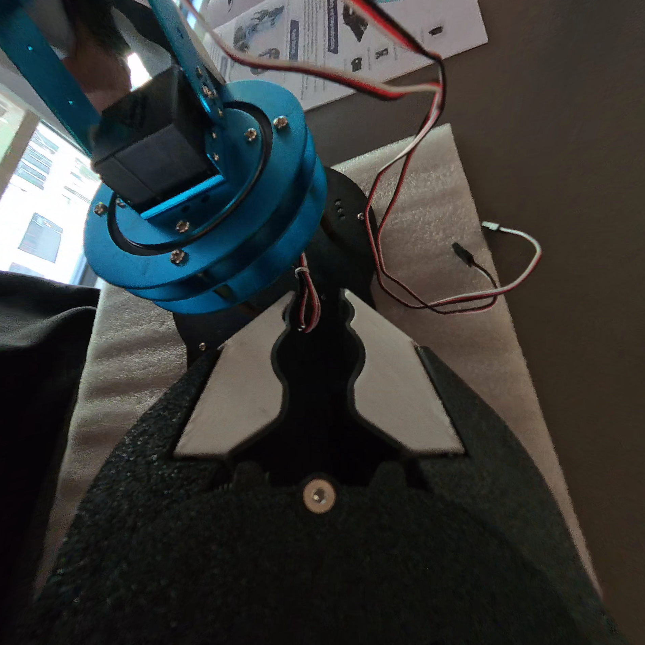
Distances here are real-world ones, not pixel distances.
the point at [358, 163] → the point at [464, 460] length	20 centimeters
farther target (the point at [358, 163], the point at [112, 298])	the point at [112, 298]
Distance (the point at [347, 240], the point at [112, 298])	22 centimeters
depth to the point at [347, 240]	17 centimeters
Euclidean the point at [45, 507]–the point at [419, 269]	31 centimeters
